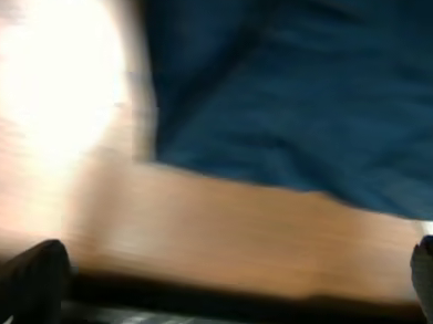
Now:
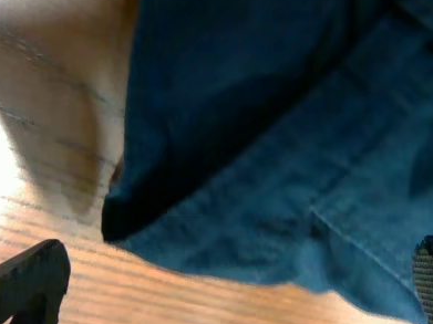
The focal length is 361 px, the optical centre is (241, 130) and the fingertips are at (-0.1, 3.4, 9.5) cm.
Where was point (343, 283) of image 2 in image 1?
[321, 182]
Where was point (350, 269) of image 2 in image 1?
[322, 170]
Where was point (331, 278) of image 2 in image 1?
[308, 178]
